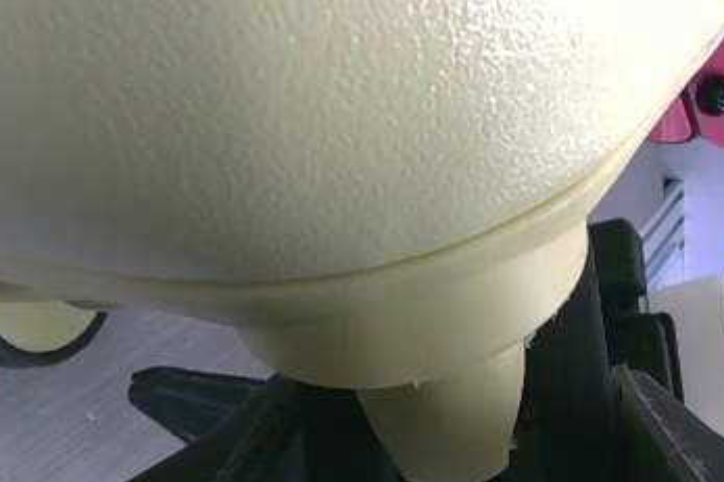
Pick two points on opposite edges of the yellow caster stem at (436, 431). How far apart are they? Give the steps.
True span: about 2.0 cm
Endpoints: (385, 447), (517, 408)
Span in the image = sqrt((517 - 385)^2 + (447 - 408)^2) = 138 px
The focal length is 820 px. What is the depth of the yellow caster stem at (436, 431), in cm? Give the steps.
Distance = focal length * true span / span in the image = 820 * 2.0 / 138 = 11.9 cm
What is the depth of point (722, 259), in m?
0.924
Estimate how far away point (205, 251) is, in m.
0.075
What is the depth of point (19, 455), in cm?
26.6
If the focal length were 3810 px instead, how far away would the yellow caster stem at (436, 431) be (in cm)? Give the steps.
Distance = focal length * true span / span in the image = 3810 * 2.0 / 138 = 55.2 cm
